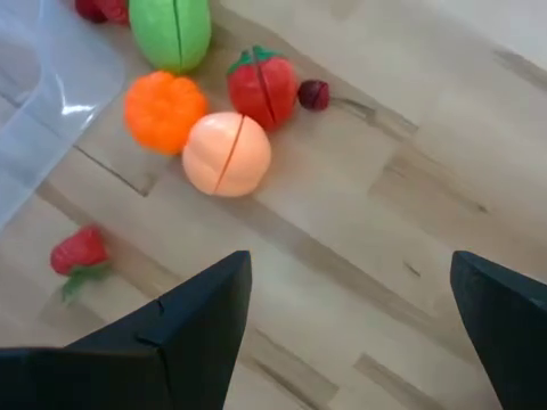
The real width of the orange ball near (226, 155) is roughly 52mm.
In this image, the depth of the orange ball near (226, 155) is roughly 208mm.
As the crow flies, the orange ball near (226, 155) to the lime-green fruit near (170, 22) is 92mm.
